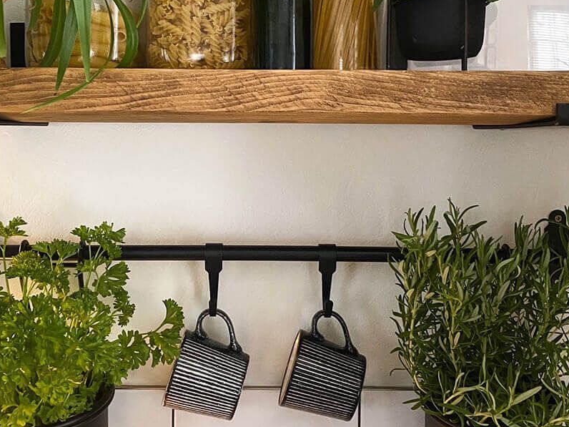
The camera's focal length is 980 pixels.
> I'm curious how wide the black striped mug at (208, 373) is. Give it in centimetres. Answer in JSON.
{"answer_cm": 7.5}
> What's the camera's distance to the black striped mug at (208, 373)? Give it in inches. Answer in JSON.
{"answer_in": 40.6}
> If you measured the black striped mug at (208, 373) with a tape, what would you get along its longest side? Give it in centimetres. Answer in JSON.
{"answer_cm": 11.1}
